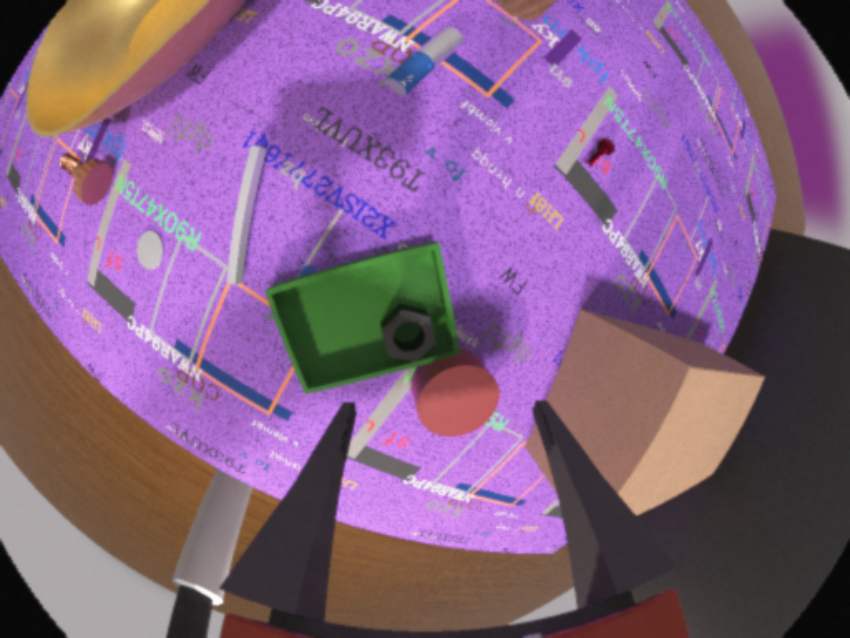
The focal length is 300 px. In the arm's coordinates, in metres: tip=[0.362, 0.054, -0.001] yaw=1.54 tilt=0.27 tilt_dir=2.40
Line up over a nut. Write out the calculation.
Nut: pixel (410, 346)
Where the gripper would land: (436, 384)
Error right in the image ≈ -0.011 m
Error up in the image ≈ 0.016 m
Image right, in the arm's axes = (cos(yaw), sin(yaw)) = (cos(1.54), sin(1.54)) = (0.031, 1.000)
Image up, in the arm's axes = (-sin(yaw), cos(yaw)) = (-1.000, 0.031)
Move = error right · image right + error up · image up = -0.011 · (0.031, 1.000) + 0.016 · (-1.000, 0.031) = (-0.016, -0.011) m
Goal = tip + move = (0.362, 0.054) + (-0.016, -0.011) = (0.346, 0.043) m
Distance to move = √((-0.016)² + (-0.011)²) = 0.019 m
Lined up before moving (within 0.02 m)? 0.019 < 0.02, so yes
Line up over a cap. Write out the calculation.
Cap: pixel (455, 394)
Where the gripper would land: (436, 384)
Error right in the image ≈ 0.011 m
Error up in the image ≈ -0.009 m
Image right, in the arm's axes = (cos(yaw), sin(yaw)) = (cos(1.54), sin(1.54)) = (0.031, 1.000)
Image up, in the arm's axes = (-sin(yaw), cos(yaw)) = (-1.000, 0.031)
Move = error right · image right + error up · image up = 0.011 · (0.031, 1.000) + (-0.009) · (-1.000, 0.031) = (0.009, 0.011) m
Goal = tip + move = (0.362, 0.054) + (0.009, 0.011) = (0.371, 0.065) m
Distance to move = √(0.009² + 0.011²) = 0.014 m
Lined up before moving (within 0.02 m)? 0.014 < 0.02, so yes
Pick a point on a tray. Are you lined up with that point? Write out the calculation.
Tray: pixel (354, 313)
Where the gripper would land: (436, 384)
Error right in the image ≈ -0.040 m
Error up in the image ≈ 0.034 m
Image right, in the arm's axes = (cos(yaw), sin(yaw)) = (cos(1.54), sin(1.54)) = (0.031, 1.000)
Image up, in the arm's axes = (-sin(yaw), cos(yaw)) = (-1.000, 0.031)
Move = error right · image right + error up · image up = -0.040 · (0.031, 1.000) + 0.034 · (-1.000, 0.031) = (-0.035, -0.039) m
Goal = tip + move = (0.362, 0.054) + (-0.035, -0.039) = (0.327, 0.015) m
Distance to move = √((-0.035)² + (-0.039)²) = 0.052 m
Lined up (within 0.02 m)? 0.052 ≥ 0.02, so no
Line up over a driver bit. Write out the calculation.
Driver bit: pixel (244, 215)
Where the gripper would land: (436, 384)
Error right in the image ≈ -0.096 m
Error up in the image ≈ 0.090 m
Image right, in the arm's axes = (cos(yaw), sin(yaw)) = (cos(1.54), sin(1.54)) = (0.031, 1.000)
Image up, in the arm's axes = (-sin(yaw), cos(yaw)) = (-1.000, 0.031)
Move = error right · image right + error up · image up = -0.096 · (0.031, 1.000) + 0.090 · (-1.000, 0.031) = (-0.093, -0.093) m
Goal = tip + move = (0.362, 0.054) + (-0.093, -0.093) = (0.269, -0.039) m
Distance to move = √((-0.093)² + (-0.093)²) = 0.132 m
Lined up before moving (within 0.02 m)? 0.132 ≥ 0.02, so no
